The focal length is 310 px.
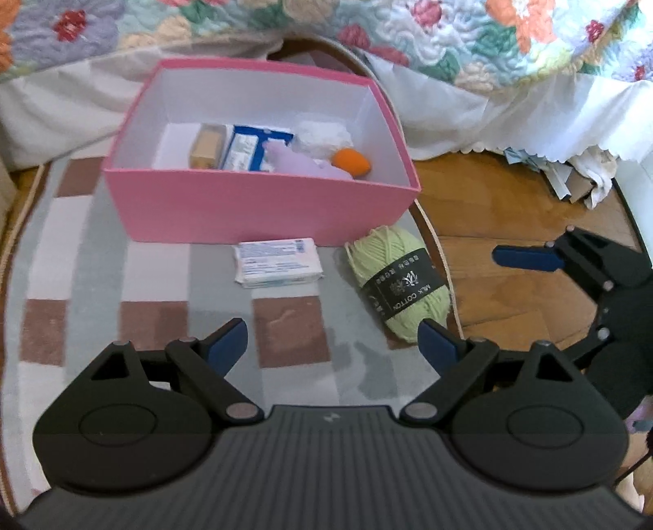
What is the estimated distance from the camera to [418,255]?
0.276 m

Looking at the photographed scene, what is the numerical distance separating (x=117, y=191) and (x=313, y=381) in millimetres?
240

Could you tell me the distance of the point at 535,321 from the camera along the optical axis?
396 mm

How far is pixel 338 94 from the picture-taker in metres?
0.375

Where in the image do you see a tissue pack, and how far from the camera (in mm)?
[277, 263], 289 mm

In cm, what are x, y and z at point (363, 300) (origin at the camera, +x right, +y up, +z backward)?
(3.7, -5.3, -32.1)

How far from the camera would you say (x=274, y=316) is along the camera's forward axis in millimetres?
283

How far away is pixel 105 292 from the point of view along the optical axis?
0.778ft

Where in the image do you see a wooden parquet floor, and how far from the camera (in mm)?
[510, 228], 489 mm

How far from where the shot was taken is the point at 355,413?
62 millimetres

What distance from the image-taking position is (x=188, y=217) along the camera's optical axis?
254 millimetres

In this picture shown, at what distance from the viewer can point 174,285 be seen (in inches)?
10.48

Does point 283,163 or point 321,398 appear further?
point 283,163

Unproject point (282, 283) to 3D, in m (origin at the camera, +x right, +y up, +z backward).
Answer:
(-0.046, -0.032, -0.297)

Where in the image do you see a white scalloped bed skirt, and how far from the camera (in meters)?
(530, 106), 0.461 meters

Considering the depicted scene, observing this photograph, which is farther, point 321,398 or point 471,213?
point 471,213

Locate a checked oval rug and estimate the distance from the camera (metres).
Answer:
[171,318], 0.250 metres

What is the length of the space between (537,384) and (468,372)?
2.1 centimetres

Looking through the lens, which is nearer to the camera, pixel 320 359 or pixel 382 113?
pixel 320 359

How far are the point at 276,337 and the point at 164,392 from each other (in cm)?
21.7

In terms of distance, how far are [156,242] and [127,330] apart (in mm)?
96
